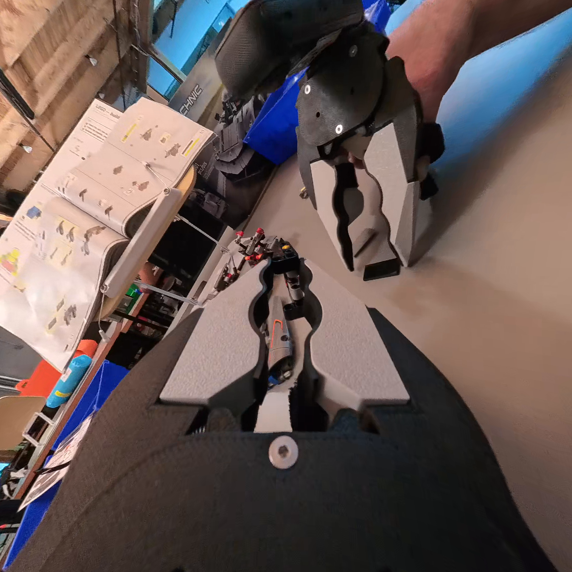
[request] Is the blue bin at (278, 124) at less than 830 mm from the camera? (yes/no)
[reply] Yes.
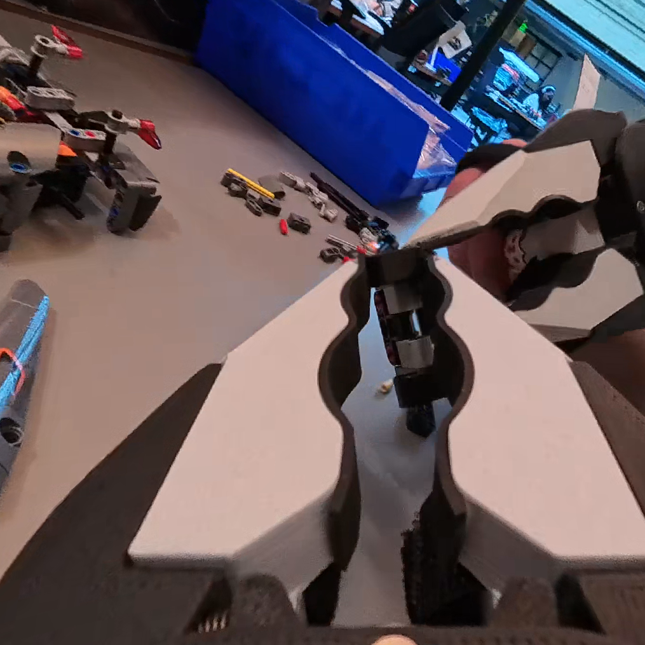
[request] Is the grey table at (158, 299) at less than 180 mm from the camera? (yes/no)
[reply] No.
